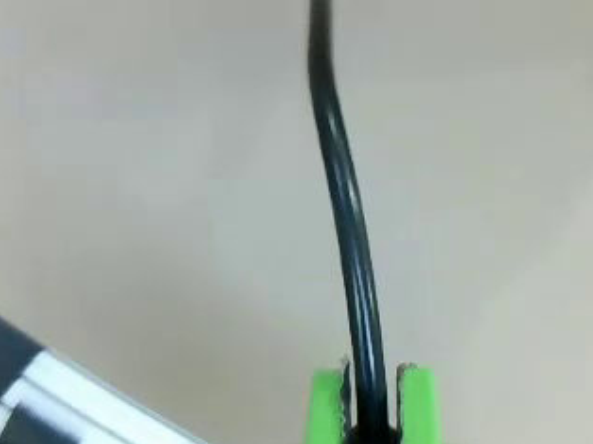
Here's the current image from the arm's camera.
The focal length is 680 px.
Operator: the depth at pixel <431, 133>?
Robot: 40.7 cm
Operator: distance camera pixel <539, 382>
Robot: 41.7 cm
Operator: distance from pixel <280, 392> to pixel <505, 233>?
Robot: 16.9 cm
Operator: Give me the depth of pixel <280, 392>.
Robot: 39.3 cm
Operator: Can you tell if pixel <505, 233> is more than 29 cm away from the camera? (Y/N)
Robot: Y
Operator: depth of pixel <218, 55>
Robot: 38.8 cm
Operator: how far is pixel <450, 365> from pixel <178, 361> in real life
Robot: 16.4 cm
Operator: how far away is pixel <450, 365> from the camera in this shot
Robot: 40.8 cm
